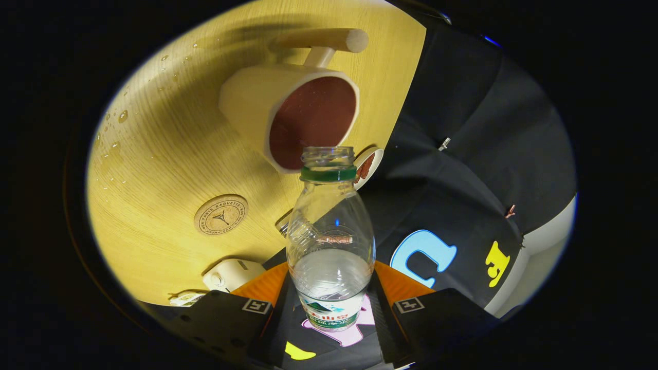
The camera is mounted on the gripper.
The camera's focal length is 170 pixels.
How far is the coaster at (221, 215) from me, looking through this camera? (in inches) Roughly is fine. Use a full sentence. The distance between the lens and the coaster at (221, 215) is 9 inches.
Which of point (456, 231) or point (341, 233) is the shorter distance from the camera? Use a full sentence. From the camera's viewpoint, the closer of point (456, 231) and point (341, 233) is point (341, 233).
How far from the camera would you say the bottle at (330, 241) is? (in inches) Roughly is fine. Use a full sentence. The distance from the camera to the bottle at (330, 241) is 4 inches.
